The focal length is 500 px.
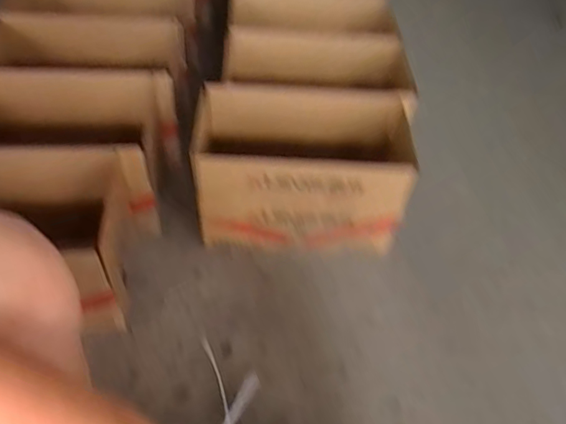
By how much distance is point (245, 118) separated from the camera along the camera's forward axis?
34.78 inches

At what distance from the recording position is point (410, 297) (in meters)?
0.822

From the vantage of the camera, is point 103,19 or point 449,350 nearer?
point 449,350

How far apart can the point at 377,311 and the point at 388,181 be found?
0.216 meters

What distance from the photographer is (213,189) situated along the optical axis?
80.1 cm

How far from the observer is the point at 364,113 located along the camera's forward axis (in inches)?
34.70

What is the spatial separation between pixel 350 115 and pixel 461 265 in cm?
31.9

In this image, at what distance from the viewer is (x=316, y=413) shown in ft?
2.405

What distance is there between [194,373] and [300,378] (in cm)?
16.1

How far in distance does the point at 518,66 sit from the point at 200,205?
6.766ft

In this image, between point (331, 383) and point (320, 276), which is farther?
point (320, 276)

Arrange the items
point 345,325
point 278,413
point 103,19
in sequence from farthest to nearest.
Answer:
point 103,19
point 345,325
point 278,413

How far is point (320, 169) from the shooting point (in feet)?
2.481

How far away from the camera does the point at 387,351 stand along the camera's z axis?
786mm

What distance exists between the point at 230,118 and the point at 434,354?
1.700 ft

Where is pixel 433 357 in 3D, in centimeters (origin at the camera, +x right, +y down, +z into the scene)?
(23.4, 22.8, 78.1)

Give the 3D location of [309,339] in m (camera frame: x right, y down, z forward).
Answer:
(0.042, 0.203, 0.793)

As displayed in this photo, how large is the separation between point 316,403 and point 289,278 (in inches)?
8.06

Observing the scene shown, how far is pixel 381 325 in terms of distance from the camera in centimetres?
80.5

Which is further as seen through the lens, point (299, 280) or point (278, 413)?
point (299, 280)

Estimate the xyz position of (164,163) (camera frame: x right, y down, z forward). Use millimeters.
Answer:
(-214, -88, 900)

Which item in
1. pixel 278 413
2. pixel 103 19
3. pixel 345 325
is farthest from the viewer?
pixel 103 19

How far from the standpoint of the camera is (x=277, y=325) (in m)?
0.804
